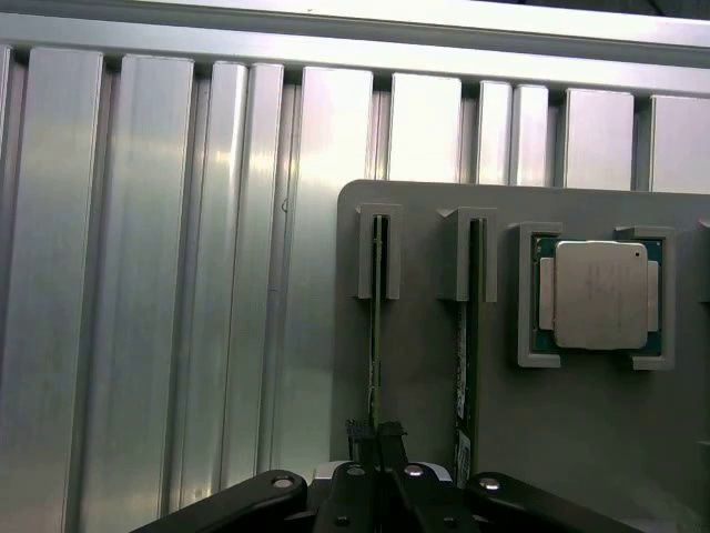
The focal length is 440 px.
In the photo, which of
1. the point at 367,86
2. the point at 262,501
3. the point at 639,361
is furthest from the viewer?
the point at 367,86

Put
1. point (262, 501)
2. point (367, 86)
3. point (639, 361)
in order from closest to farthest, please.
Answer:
1. point (262, 501)
2. point (639, 361)
3. point (367, 86)

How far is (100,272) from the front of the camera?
0.615ft

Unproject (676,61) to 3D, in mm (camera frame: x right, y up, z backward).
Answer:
(150, 98, -201)

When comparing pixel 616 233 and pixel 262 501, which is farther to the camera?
pixel 616 233

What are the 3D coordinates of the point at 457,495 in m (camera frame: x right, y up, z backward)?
(0.023, -0.050, -0.096)

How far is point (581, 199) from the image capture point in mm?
187

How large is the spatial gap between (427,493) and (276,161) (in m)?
0.14

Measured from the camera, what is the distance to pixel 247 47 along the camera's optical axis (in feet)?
0.63

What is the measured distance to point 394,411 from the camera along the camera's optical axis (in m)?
0.18

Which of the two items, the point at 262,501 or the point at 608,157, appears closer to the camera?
the point at 262,501

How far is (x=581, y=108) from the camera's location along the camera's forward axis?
0.644ft

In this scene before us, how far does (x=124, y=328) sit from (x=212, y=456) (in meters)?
0.07

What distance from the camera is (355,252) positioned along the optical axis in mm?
178

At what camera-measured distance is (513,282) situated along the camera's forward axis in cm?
18.0

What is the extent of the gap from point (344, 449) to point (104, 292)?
12.2cm

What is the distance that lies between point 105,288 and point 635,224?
23.0 centimetres

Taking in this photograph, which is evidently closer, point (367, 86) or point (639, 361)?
point (639, 361)

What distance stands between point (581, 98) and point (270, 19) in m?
0.14

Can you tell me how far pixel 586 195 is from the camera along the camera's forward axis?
7.38 inches

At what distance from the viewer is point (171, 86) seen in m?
0.19

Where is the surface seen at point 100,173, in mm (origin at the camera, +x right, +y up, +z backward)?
(-111, 43, -189)

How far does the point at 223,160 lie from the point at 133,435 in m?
0.12
